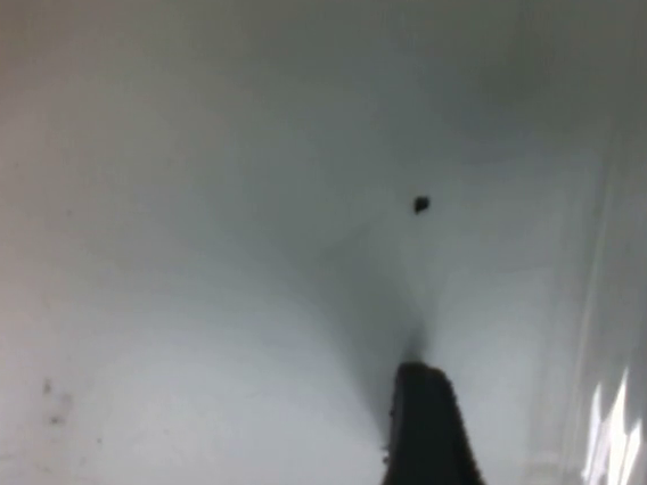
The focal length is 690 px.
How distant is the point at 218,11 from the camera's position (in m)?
0.100

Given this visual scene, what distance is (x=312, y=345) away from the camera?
0.116m

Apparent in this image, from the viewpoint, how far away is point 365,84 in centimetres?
10.2

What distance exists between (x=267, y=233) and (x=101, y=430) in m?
0.048

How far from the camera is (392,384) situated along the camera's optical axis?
11.8 cm

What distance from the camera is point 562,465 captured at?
0.403 feet

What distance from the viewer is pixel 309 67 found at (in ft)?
0.334

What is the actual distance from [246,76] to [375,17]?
0.020 metres

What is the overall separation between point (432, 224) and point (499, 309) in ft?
0.060

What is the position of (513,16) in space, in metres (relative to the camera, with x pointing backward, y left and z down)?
(-0.099, -0.027, -0.032)

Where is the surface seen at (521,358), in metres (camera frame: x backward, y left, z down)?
(-0.116, -0.033, 0.019)

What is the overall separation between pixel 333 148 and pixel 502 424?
0.185 feet

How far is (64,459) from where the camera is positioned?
12.5 cm

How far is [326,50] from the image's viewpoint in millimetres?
101

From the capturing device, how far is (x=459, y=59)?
0.101 metres

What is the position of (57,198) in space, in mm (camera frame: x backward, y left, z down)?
(-110, 42, -7)

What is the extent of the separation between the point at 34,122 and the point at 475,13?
67mm

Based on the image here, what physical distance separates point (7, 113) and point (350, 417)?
0.243 ft
